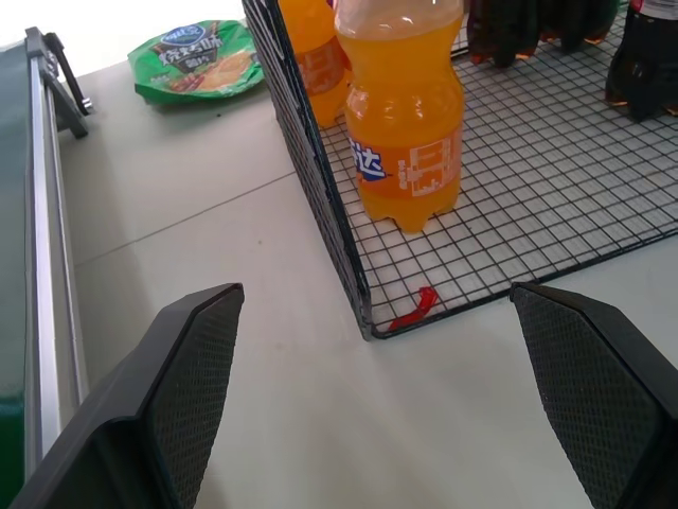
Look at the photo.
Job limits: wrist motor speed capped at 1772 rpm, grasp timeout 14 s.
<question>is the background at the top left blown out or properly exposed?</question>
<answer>It's blown out to nearly pure white.</answer>
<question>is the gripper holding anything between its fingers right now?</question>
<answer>No, it's empty.</answer>
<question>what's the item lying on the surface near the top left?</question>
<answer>It's a green snack-style packet with printed graphics.</answer>
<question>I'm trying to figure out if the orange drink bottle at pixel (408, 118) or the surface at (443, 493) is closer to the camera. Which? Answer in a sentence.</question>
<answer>In the depth comparison of the orange drink bottle at pixel (408, 118) and the surface at (443, 493), the closer one is the surface at (443, 493).</answer>
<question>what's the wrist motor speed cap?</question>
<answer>1772 rpm</answer>
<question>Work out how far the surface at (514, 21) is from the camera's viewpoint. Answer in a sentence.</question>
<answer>The camera sees the surface at (514, 21) at a depth of 325 mm.</answer>
